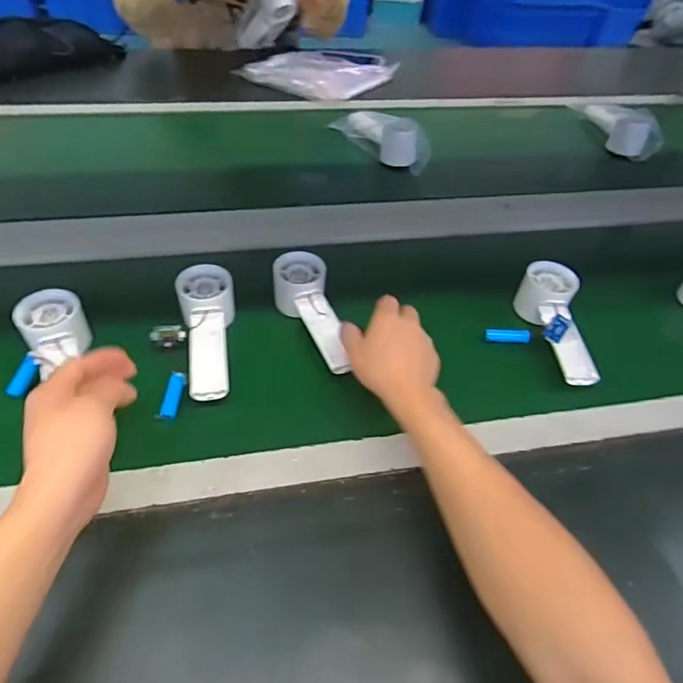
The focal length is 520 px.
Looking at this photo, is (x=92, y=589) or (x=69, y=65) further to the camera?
(x=69, y=65)

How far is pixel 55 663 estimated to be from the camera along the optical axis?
375 mm

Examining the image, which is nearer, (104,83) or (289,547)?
(289,547)

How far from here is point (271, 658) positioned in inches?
15.14

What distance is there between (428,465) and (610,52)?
2096 millimetres

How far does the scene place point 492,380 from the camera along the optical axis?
676 mm

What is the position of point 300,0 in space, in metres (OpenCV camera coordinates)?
(-0.077, -0.629, 0.942)

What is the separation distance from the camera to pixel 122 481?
17.67 inches

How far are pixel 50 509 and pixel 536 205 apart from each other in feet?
2.687

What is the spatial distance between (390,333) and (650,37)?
1770 mm

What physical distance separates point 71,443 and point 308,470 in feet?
0.700

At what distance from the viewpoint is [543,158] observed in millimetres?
1007

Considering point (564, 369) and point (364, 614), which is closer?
point (364, 614)

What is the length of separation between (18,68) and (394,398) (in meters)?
1.059

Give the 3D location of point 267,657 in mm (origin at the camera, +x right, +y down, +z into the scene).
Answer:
(-55, 235, 385)

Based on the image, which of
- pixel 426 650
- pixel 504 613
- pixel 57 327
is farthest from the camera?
pixel 57 327

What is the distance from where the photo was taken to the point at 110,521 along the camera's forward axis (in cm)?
42.0

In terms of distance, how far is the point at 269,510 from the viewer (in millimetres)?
442

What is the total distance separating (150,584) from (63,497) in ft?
0.417

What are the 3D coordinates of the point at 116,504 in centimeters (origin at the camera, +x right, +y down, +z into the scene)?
(-18.9, 13.7, 43.1)

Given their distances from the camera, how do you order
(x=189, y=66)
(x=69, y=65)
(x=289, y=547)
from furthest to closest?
1. (x=189, y=66)
2. (x=69, y=65)
3. (x=289, y=547)

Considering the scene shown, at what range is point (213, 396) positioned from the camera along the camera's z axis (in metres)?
0.498

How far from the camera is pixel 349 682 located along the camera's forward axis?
1.231 feet
